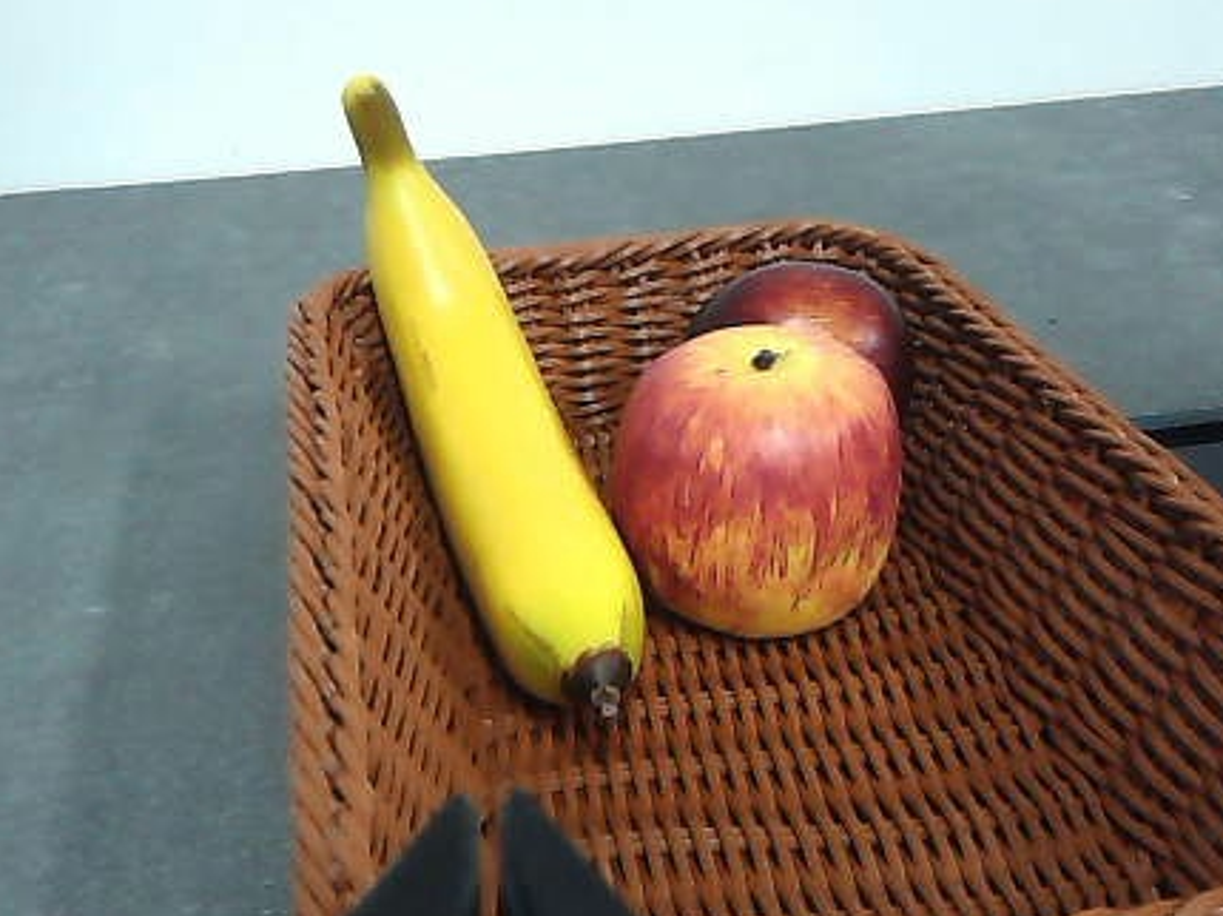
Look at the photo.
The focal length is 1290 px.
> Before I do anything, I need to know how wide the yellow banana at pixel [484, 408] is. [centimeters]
I'd say 3.9 cm.
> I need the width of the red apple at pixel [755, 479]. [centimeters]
Looks like 7.0 cm.
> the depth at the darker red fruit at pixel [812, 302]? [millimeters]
Around 351 mm.
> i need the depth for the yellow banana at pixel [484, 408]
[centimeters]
Depth: 33.4 cm.
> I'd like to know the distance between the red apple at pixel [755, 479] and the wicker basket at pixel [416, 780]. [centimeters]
I get 10.4 cm.
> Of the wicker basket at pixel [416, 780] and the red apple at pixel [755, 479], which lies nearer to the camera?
The wicker basket.
